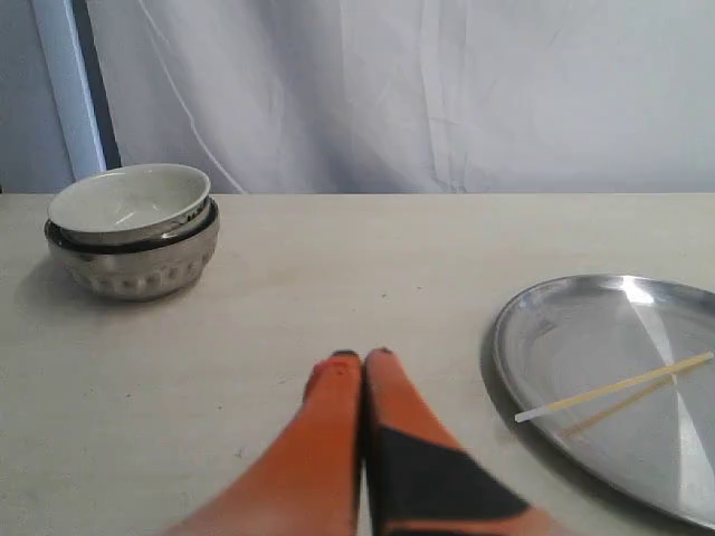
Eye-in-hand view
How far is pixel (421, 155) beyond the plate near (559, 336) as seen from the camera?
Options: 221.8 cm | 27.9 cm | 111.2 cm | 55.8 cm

27.9 cm

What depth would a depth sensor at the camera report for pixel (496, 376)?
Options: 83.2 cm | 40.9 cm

40.9 cm

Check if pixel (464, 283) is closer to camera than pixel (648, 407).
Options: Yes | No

No

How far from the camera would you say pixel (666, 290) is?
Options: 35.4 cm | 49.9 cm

49.9 cm

